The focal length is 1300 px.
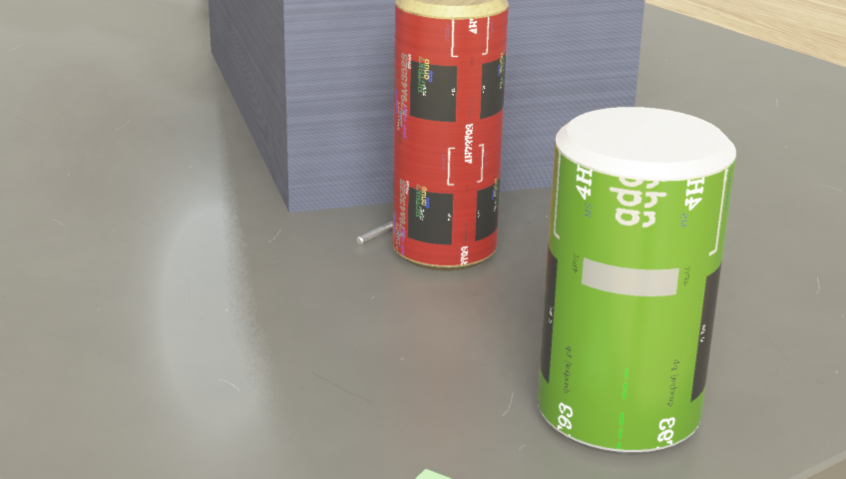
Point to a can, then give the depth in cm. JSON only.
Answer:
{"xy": [448, 130], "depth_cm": 61.0}

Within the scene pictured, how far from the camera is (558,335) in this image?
498 mm

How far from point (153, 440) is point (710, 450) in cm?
21.8

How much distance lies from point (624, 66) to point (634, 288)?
0.926 feet

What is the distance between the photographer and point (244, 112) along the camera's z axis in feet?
2.715

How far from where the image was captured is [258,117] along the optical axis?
774 millimetres

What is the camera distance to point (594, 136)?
1.561 feet

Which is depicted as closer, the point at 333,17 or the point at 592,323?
the point at 592,323

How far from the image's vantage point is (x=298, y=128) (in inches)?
27.01

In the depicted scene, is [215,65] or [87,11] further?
[87,11]

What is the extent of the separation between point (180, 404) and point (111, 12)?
599 millimetres

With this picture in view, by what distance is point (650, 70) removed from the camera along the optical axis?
0.944 m

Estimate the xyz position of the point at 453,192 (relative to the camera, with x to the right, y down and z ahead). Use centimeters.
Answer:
(1.5, -2.3, 62.3)

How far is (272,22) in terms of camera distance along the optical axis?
0.692 metres

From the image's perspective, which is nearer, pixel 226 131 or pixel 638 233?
pixel 638 233

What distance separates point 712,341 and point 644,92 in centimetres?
34.7

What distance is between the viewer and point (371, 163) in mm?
707

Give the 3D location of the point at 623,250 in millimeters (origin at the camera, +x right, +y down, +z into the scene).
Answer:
(71, 4, 465)
